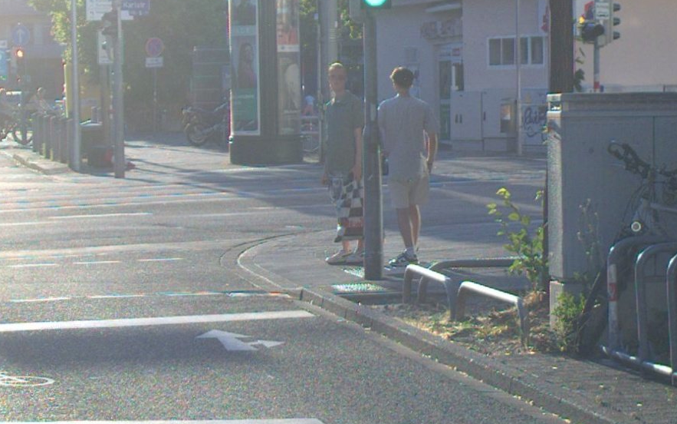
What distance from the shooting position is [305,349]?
1662 cm

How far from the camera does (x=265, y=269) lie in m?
24.4

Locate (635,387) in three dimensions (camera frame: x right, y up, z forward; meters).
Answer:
(1.54, -0.90, 13.68)

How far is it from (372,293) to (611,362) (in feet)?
18.2

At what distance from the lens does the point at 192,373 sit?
594 inches

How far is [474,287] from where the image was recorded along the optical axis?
20.5m

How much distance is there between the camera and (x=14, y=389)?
1410cm

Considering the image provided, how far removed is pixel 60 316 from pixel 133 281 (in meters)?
3.57

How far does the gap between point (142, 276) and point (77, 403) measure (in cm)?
988

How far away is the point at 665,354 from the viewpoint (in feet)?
50.6

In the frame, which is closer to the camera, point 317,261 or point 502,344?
point 502,344

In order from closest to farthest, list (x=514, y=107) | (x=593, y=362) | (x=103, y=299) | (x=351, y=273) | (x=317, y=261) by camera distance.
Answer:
(x=593, y=362), (x=103, y=299), (x=351, y=273), (x=317, y=261), (x=514, y=107)

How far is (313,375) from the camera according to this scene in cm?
1508

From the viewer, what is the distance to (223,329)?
59.0 feet

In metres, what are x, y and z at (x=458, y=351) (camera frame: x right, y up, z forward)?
(0.72, -0.84, 16.02)

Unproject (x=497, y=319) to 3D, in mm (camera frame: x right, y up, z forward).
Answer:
(1080, -726, 17868)

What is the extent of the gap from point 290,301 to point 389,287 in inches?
31.5

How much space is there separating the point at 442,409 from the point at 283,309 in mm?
6366

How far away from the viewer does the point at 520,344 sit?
53.4 feet

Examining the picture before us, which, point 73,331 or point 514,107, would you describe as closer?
point 73,331

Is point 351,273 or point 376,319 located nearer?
point 376,319

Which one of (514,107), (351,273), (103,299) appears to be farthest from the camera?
(514,107)

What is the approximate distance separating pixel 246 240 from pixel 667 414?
15944mm
